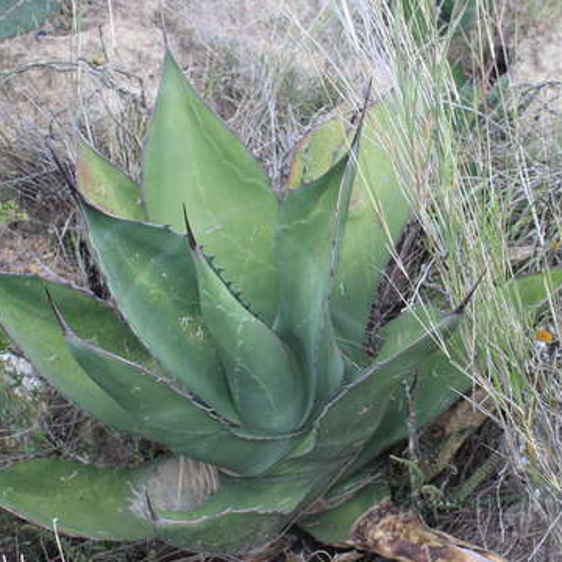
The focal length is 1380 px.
Input: Find the depth of the agave rosette. A rough figure will do.
Output: 164cm
Input: Find the depth of the thick succulent leaf at (211, 188). A rough figure will do.
Output: 184cm
Input: Find the depth of the spot at pixel (103, 247). A rough figure will do.
Output: 166cm
Input: Find the depth of the spot at pixel (547, 152). A rough figure will do.
Output: 221cm
